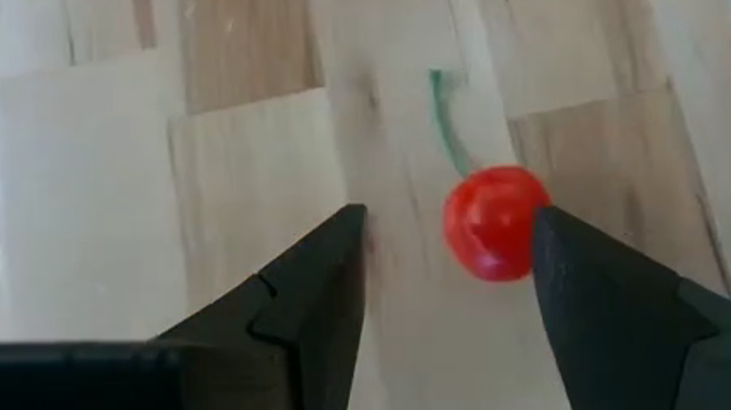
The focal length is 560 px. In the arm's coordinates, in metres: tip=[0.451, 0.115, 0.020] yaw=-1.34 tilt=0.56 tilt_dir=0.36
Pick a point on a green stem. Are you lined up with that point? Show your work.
Green stem: at (445, 124)
Where the gripper would land: (460, 235)
Error right in the image ≈ -0.004 m
Error up in the image ≈ 0.028 m
Image right, in the arm's axes = (cos(yaw), sin(yaw)) = (cos(-1.34), sin(-1.34)) = (0.229, -0.973)
Image up, in the arm's axes = (-sin(yaw), cos(yaw)) = (0.973, 0.229)
Move = error right · image right + error up · image up = -0.004 · (0.229, -0.973) + 0.028 · (0.973, 0.229) = (0.026, 0.010) m
New position = tip + move = (0.451, 0.115) + (0.026, 0.010) = (0.477, 0.125) m
Distance to move = √(0.026² + 0.010²) = 0.028 m
Lined up (within 0.02 m)? 0.028 ≥ 0.02, so no
